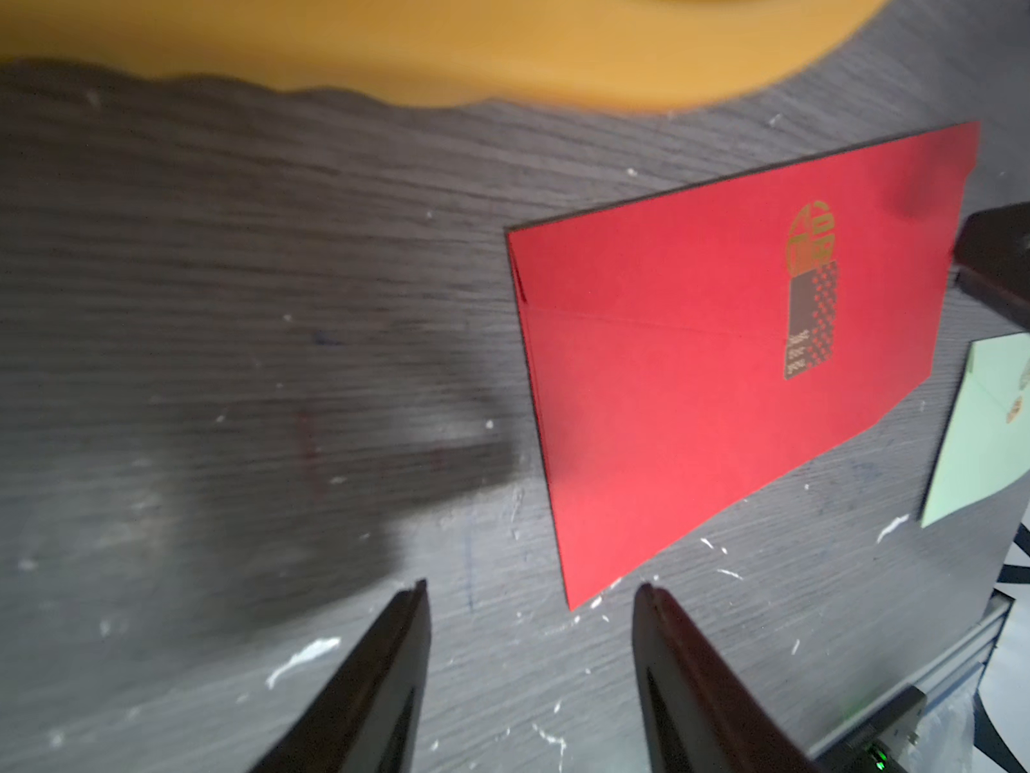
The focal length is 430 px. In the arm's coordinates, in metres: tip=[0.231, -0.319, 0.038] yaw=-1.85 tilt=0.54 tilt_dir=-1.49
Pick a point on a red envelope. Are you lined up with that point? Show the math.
Red envelope: pixel (733, 310)
Where the gripper would land: (479, 555)
Offset right in the image ≈ 0.086 m
Offset up in the image ≈ 0.055 m
Image right, in the arm's axes = (cos(yaw), sin(yaw)) = (cos(-1.85), sin(-1.85)) = (-0.276, -0.961)
Image up, in the arm's axes = (-sin(yaw), cos(yaw)) = (0.961, -0.276)
Move = offset right × image right + offset up × image up = 0.086 × (-0.276, -0.961) + 0.055 × (0.961, -0.276) = (0.029, -0.098) m
Target = tip + move = (0.231, -0.319) + (0.029, -0.098) = (0.260, -0.417) m
Length of the move = √(0.029² + (-0.098)²) = 0.102 m
Lined up (within 0.02 m)? 0.102 ≥ 0.02, so no
